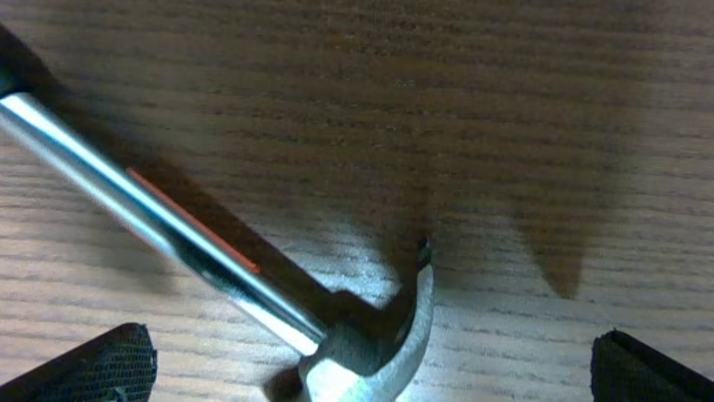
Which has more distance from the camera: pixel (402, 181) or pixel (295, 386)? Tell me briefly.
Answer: Between pixel (402, 181) and pixel (295, 386), the one that lies farther from the camera is pixel (295, 386).
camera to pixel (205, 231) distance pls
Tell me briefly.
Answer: Relative to the camera, pixel (205, 231) sits at a depth of 99 mm.
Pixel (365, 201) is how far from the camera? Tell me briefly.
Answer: The camera is separated from pixel (365, 201) by 101 mm.
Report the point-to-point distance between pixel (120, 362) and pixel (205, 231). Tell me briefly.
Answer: Taking depth into account, pixel (120, 362) and pixel (205, 231) are 30 mm apart.
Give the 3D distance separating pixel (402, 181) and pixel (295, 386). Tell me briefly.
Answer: The Euclidean distance from pixel (402, 181) to pixel (295, 386) measures 63 mm.
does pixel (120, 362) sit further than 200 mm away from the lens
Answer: No.
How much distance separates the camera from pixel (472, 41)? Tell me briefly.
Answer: The depth of pixel (472, 41) is 89 mm.
